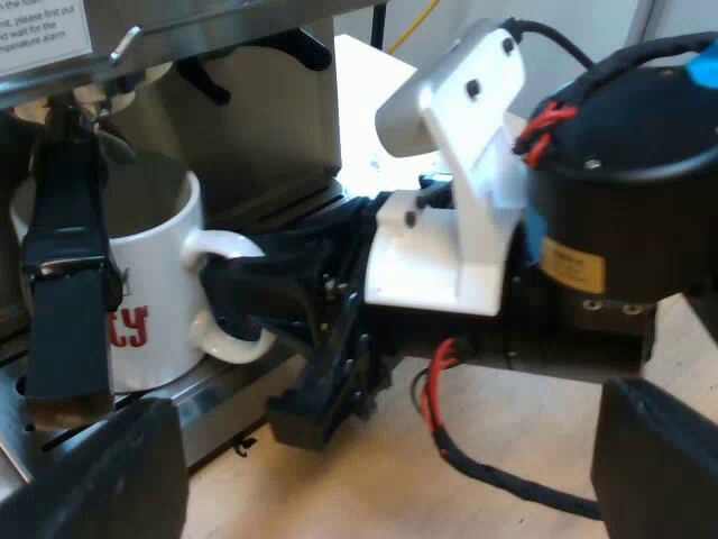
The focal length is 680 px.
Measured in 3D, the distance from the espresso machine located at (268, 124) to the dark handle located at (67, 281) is 26.7 cm.
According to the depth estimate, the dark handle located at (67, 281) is 20.1 cm from the camera.
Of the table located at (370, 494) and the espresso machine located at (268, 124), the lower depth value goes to the table.
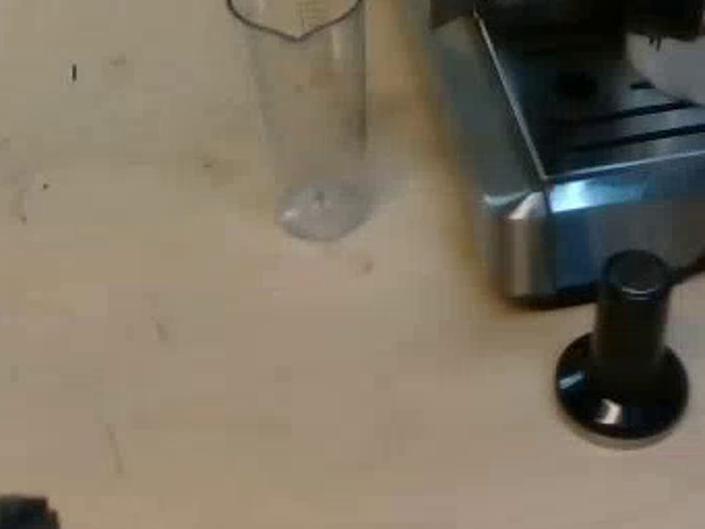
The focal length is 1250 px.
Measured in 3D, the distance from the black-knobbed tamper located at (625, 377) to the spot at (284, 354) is 13.4 cm.
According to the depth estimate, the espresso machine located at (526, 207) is 46.7 cm from the camera.
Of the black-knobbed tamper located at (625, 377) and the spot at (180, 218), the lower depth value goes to the black-knobbed tamper located at (625, 377).
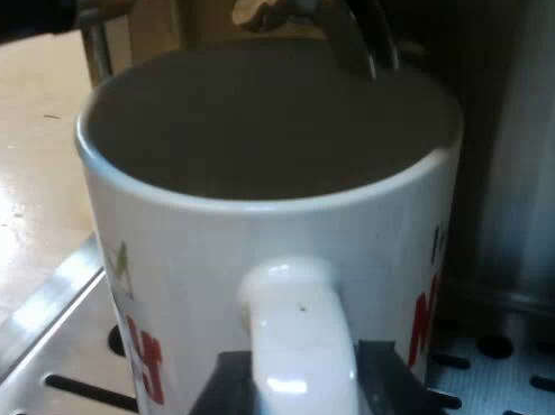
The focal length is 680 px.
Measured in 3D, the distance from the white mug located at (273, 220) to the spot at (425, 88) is 5.8 cm.
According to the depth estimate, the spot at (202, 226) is 12.0 cm from the camera.
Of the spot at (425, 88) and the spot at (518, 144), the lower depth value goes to the spot at (425, 88).
